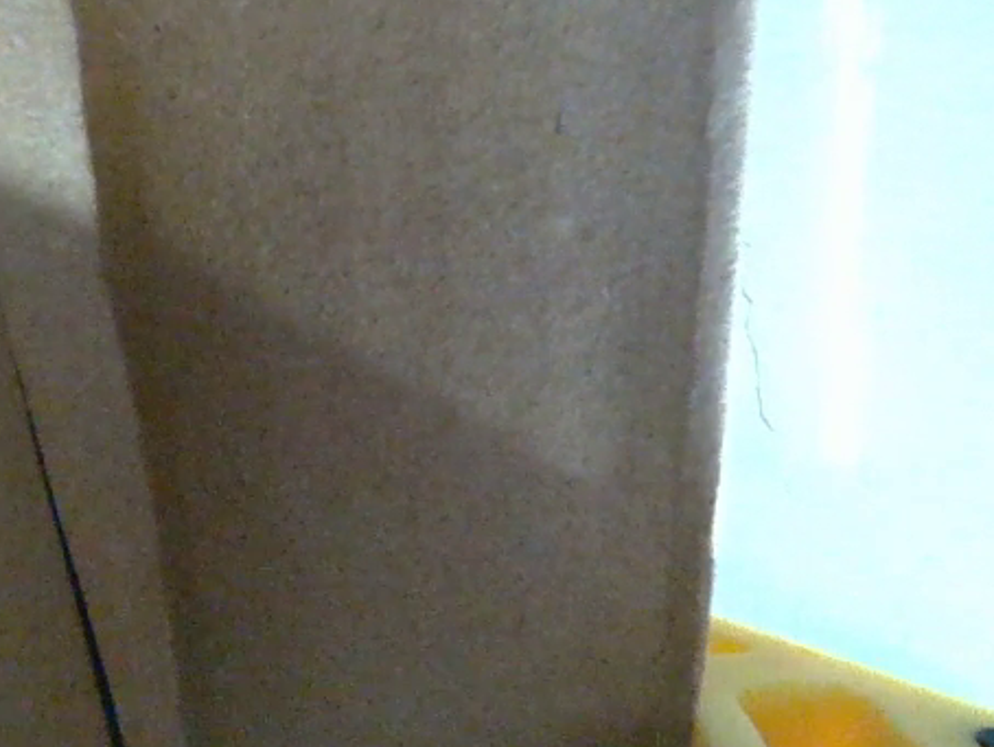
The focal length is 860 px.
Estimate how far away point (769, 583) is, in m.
0.231
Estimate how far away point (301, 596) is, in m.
0.064
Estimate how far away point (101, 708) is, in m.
0.063
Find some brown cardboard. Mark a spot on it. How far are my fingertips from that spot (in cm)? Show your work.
Where the fingertips would meet: at (401, 648), depth ≈ 9.4 cm
Brown cardboard: at (412, 55), depth ≈ 5.3 cm
Forward = object depth − fingertip depth = 5.3 − 9.4 = -4.1 cm
Right of the fingertips ≈ 0.0 cm
Down from the fingertips ≈ -5.2 cm
Distance = √(forward² + right² + down²) = √((-4.1)² + 0.0² + (-5.2)²) = 6.6 cm
